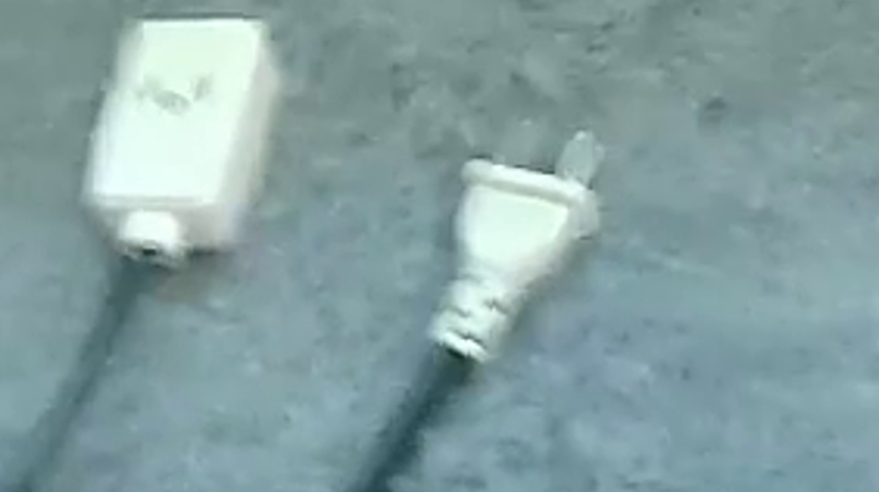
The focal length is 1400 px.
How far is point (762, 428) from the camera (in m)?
0.235
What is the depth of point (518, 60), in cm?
29.3
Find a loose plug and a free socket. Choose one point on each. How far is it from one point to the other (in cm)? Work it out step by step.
Loose plug: at (518, 225), depth ≈ 25.8 cm
Free socket: at (176, 132), depth ≈ 27.8 cm
Offset across the image ≈ 6.8 cm
Depth offset = 27.8 − 25.8 = 2.0 cm
Total distance = √(offset across the image² + depth offset²) = √(6.8² + 2.0²) = 7.1 cm
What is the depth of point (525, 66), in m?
0.291
